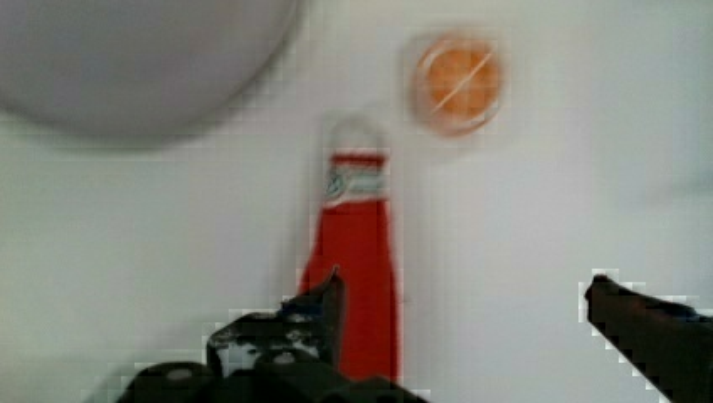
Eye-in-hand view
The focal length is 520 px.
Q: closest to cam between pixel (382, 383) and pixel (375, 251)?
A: Pixel (382, 383) is in front.
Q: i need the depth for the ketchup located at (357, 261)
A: 10.9in or so.
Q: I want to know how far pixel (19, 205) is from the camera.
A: Pixel (19, 205) sits about 12.0in away.
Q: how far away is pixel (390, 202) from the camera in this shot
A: Roughly 11.7in from the viewpoint.
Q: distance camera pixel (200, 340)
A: I'd estimate 11.4in.
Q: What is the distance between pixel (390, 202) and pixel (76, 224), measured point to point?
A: Best guess: 7.2in.
